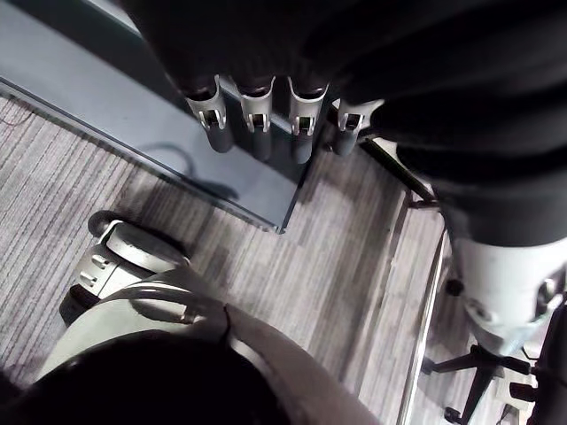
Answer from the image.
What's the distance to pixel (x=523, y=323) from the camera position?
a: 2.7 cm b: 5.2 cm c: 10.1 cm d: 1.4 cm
c
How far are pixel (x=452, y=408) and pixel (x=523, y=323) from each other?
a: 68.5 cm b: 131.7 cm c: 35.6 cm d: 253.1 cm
b
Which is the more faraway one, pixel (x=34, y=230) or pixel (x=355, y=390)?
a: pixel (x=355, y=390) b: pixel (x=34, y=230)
a
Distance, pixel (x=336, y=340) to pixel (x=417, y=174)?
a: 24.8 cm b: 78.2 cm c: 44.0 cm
b
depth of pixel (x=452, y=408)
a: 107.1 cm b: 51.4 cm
a
